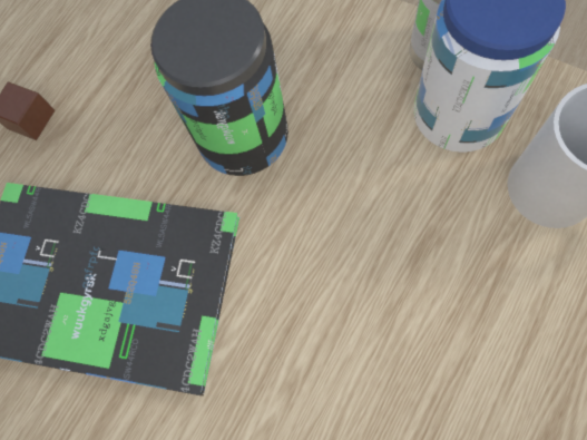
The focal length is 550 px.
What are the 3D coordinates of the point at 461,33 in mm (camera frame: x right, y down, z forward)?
(105, -116, 344)

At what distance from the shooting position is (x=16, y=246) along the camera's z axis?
468mm

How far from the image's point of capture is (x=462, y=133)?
43.8 centimetres

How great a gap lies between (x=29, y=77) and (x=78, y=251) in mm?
201

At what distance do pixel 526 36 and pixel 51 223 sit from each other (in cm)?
39.4

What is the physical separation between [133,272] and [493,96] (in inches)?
12.13

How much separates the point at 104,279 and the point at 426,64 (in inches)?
12.13

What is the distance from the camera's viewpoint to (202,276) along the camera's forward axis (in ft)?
1.47

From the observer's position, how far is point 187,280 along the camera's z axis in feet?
1.47

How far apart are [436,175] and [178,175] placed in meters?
0.23

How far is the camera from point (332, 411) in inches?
16.51

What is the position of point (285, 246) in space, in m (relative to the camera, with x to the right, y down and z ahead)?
(-0.007, 0.022, 0.462)

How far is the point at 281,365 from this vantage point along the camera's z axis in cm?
43.2

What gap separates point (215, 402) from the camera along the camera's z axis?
0.43 metres

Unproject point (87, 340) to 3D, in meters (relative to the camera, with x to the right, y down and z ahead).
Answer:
(-0.165, 0.096, 0.438)

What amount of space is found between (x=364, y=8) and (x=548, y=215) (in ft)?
0.85

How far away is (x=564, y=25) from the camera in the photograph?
4.184ft

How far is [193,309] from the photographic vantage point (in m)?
0.44
